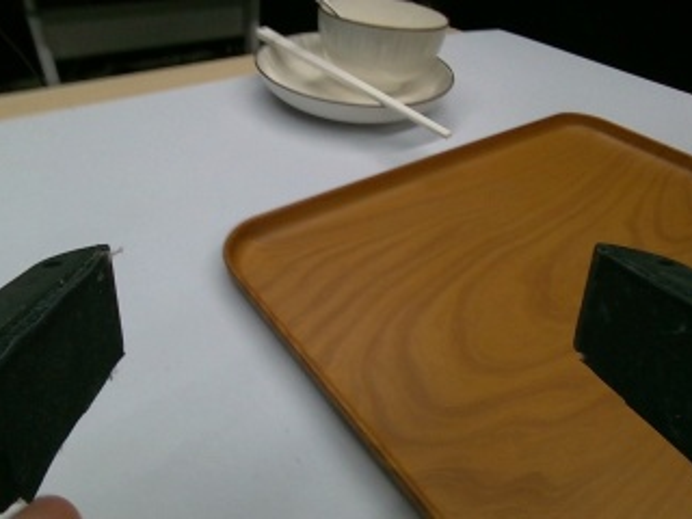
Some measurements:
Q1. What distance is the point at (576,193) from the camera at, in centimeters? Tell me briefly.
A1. Seen from the camera, the point at (576,193) lies at a depth of 35.2 cm.

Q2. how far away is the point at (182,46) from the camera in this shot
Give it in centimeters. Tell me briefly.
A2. Measured from the camera, the point at (182,46) is 172.7 cm away.

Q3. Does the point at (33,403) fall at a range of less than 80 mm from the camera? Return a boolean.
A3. true

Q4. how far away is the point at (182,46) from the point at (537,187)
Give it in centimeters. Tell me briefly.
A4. Straight-line distance, the point at (537,187) to the point at (182,46): 173.8 cm.

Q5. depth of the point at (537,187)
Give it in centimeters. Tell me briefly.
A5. Along the camera's viewing axis, the point at (537,187) is 35.3 cm out.

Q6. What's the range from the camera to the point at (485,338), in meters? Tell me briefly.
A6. From the lens, the point at (485,338) is about 0.235 m away.

